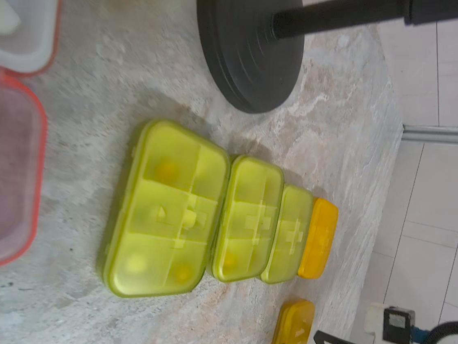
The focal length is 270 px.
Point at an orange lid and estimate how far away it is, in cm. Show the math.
Location: (326, 211)
Edges: (310, 278), (328, 201)
Size in pixels = √((328 - 310)² + (278 - 201)²) = 79 px
Physical size ≈ 9.2 cm
Depth = focal length · physical size / size in pixels = 270 · 9.2 / 79 = 31.4 cm
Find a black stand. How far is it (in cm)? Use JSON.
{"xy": [255, 22], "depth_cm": 18.5}
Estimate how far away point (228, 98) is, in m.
0.199
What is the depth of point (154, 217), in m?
0.150
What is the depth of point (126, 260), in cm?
14.3
